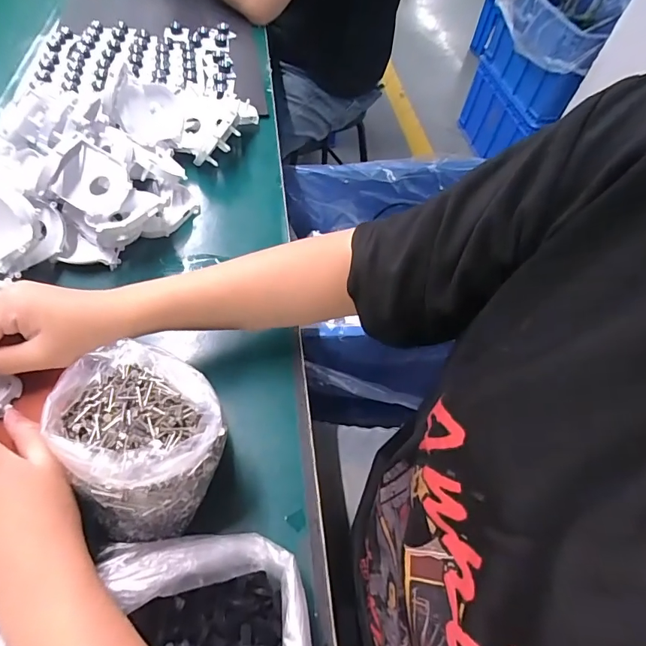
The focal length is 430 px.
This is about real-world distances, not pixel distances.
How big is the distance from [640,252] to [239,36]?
782 millimetres

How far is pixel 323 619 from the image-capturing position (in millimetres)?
304

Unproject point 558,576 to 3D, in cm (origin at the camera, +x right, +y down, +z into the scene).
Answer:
(9.5, 10.4, 19.7)

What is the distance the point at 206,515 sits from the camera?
1.057 feet

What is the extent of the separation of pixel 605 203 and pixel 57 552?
32.4cm

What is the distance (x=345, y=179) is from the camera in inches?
32.96

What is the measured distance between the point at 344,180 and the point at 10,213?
1.973 ft

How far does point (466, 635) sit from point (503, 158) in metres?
0.259

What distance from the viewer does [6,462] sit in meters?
0.231

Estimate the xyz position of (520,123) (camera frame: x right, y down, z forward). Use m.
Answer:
(0.621, -0.647, 1.456)

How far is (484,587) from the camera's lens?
0.718 feet

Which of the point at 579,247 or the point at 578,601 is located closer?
the point at 578,601

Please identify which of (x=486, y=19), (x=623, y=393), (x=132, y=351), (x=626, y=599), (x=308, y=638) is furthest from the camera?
(x=486, y=19)

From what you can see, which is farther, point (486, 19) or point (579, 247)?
point (486, 19)

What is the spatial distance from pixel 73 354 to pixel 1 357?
0.142 feet

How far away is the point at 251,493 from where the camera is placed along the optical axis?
34.1cm

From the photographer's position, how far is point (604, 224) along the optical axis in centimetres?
21.6

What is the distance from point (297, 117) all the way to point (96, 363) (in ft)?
3.035

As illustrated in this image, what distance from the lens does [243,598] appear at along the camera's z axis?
274 mm

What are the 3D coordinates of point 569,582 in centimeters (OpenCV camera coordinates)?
(9.7, 10.4, 19.4)

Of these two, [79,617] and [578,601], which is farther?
[79,617]

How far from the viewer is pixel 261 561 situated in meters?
0.288

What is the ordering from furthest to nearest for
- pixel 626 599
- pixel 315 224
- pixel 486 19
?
1. pixel 486 19
2. pixel 315 224
3. pixel 626 599
